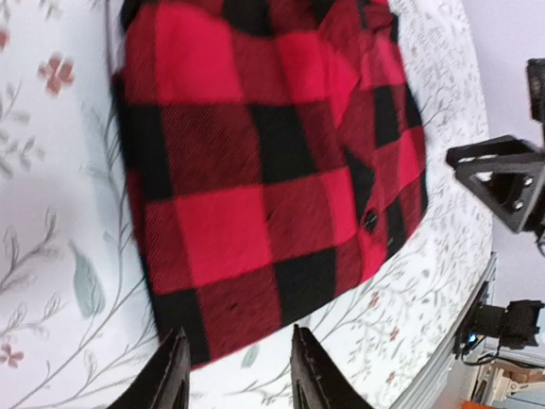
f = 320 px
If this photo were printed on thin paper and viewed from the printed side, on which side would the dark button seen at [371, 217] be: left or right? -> Right
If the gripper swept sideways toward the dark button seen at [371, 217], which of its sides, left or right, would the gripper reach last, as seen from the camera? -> Right
